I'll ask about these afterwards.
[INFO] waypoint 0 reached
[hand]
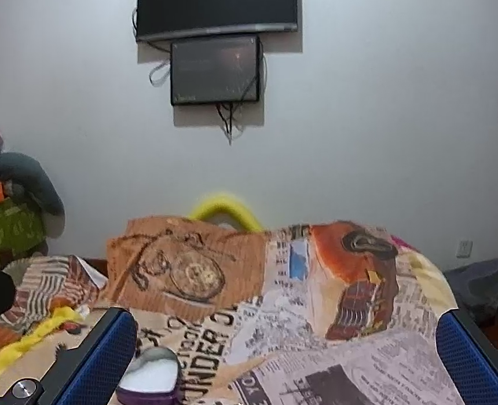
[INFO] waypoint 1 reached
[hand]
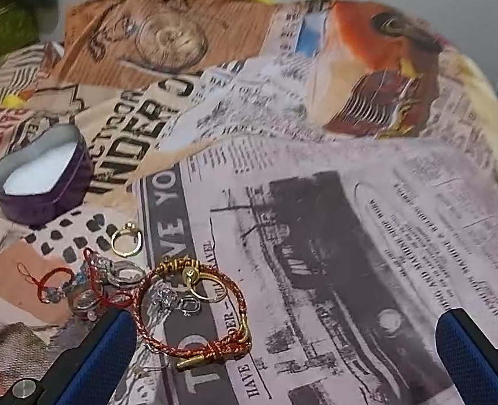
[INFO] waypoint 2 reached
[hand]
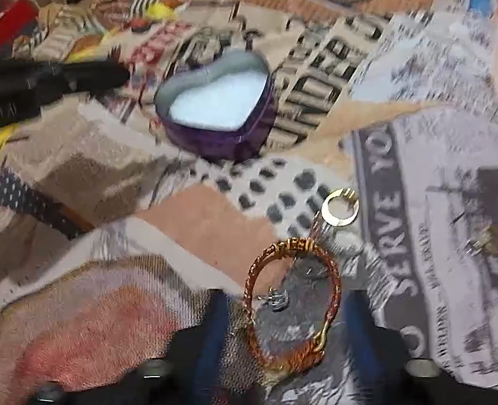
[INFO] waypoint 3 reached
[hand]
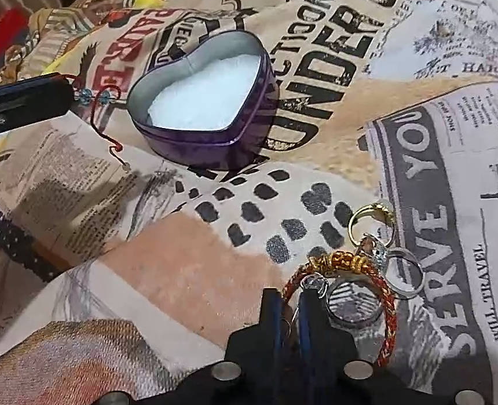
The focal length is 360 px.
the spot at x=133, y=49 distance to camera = 0.3 m
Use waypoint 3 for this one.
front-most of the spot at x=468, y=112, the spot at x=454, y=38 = the spot at x=468, y=112
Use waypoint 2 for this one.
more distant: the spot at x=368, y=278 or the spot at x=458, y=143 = the spot at x=458, y=143
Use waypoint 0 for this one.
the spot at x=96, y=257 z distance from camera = 1.8 m
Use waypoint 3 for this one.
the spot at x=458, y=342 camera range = 0.1 m
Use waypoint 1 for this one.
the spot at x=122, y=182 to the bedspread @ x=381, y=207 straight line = 0.2 m
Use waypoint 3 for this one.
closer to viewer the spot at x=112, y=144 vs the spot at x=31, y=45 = the spot at x=112, y=144
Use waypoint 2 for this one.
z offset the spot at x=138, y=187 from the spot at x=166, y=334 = 0.1 m
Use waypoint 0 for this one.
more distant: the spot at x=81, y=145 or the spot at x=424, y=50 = the spot at x=81, y=145
